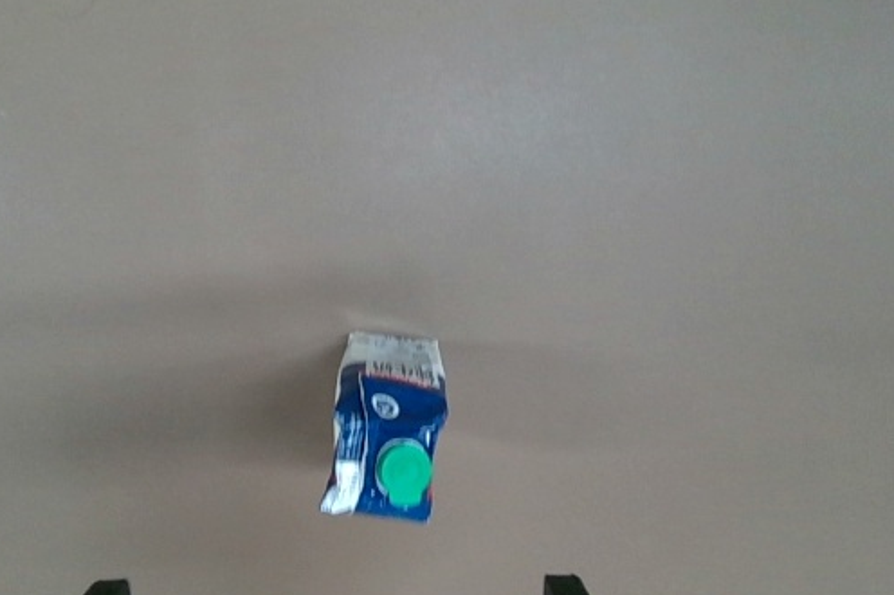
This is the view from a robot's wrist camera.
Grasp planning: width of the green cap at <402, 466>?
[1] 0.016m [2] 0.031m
[2]
